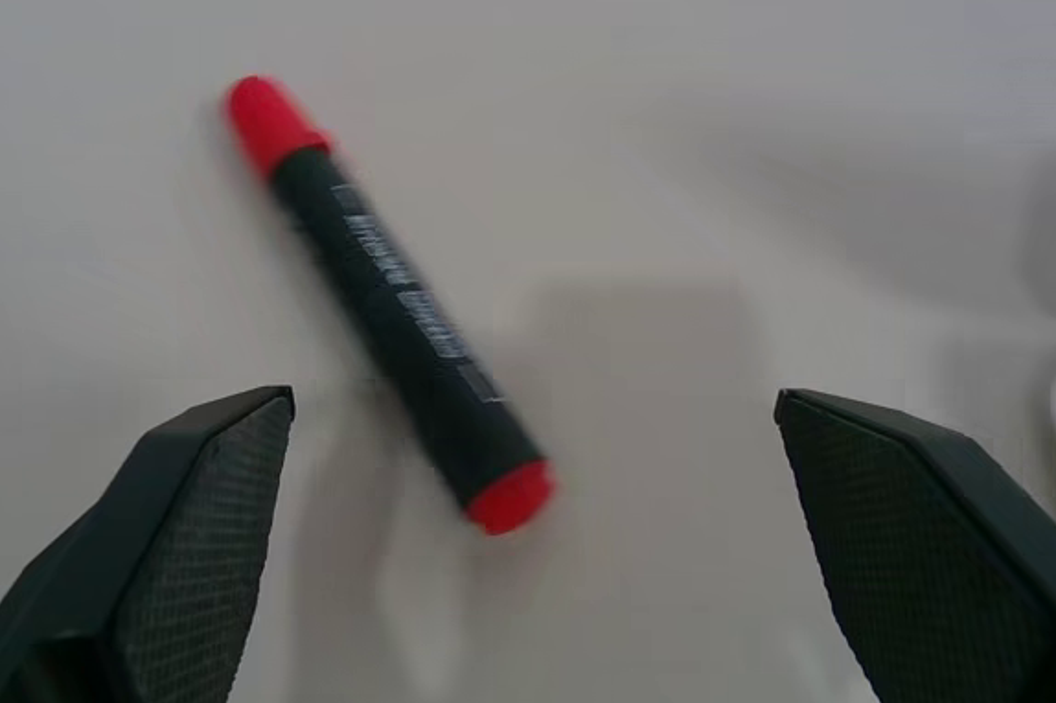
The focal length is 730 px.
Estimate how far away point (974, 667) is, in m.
0.063
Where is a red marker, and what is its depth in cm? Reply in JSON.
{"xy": [479, 446], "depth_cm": 12.0}
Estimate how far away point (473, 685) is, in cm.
10.9
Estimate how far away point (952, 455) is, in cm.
7.1
